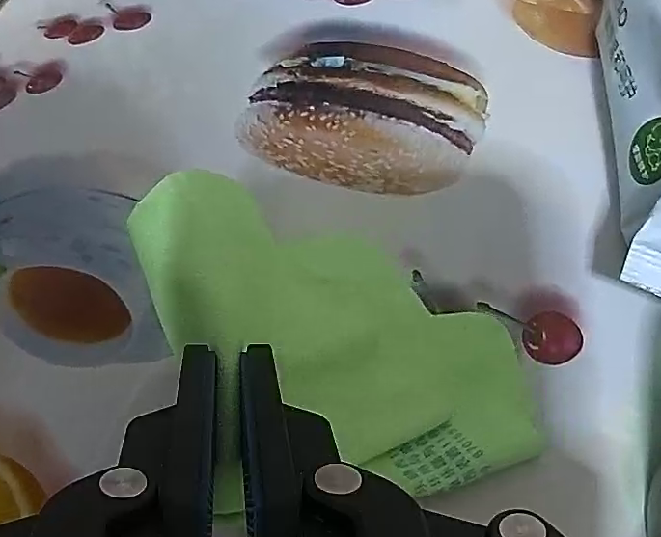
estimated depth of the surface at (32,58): 262mm
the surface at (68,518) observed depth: 68mm
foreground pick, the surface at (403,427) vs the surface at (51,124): the surface at (403,427)
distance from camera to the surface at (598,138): 209mm
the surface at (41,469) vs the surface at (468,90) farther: the surface at (468,90)
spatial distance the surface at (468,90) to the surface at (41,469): 204mm
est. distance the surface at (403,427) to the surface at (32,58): 257mm
